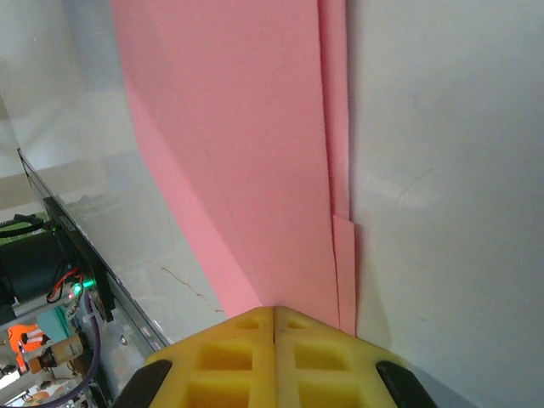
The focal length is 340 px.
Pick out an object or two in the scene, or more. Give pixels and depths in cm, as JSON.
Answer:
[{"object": "folded paper", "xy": [246, 153], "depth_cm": 8.1}]

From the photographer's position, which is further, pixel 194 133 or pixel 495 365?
pixel 194 133

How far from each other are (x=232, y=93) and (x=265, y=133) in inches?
0.54

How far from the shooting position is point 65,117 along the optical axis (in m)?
0.220

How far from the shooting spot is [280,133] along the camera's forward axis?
0.231 feet

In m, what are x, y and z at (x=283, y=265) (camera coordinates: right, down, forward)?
(0.003, 0.016, 0.085)

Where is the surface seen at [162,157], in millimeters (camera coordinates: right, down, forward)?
(-39, -17, 121)

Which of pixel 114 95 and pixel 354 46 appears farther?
pixel 114 95

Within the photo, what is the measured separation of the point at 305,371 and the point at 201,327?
0.324 ft

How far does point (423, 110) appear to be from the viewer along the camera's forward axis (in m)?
0.047

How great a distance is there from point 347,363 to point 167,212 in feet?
0.308

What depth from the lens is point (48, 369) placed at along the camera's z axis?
1046 mm

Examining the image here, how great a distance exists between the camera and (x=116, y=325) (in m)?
0.325

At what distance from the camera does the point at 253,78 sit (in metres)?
0.071

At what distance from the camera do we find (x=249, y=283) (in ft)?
0.335

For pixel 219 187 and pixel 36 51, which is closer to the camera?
pixel 219 187

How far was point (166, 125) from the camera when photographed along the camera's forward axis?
0.110 m

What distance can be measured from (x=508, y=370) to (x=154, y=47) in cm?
11.2
